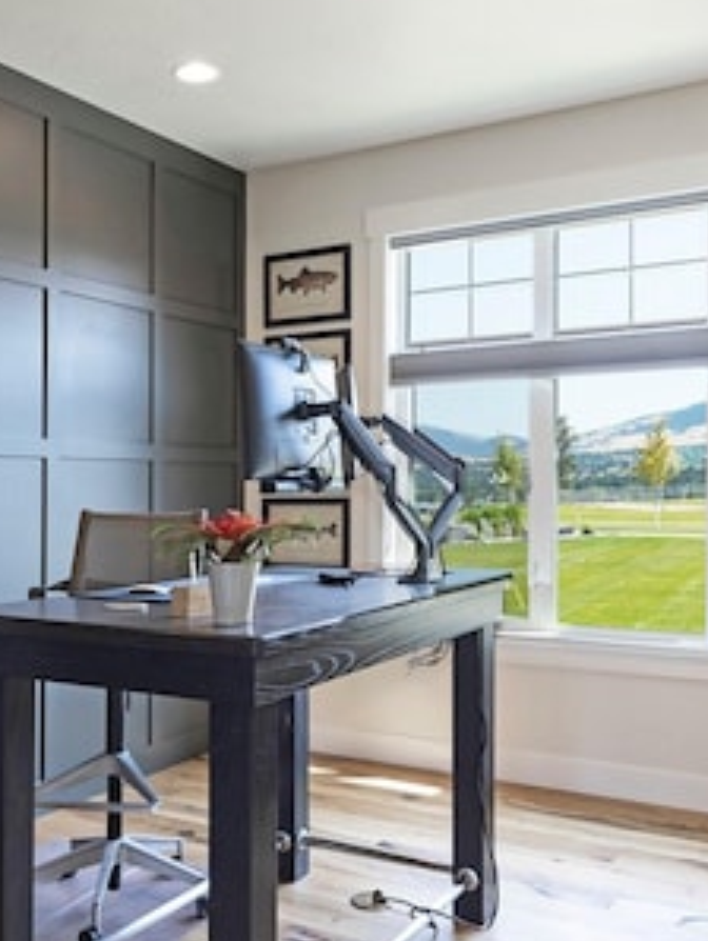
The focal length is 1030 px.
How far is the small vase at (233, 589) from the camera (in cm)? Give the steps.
Edges: (233, 561), (233, 626)
True size ~ 13.4 cm
Size in pixels = 626 - 561 = 65 px
Depth = focal length * true size / size in pixels = 1030 * 13.4 / 65 = 212.3 cm
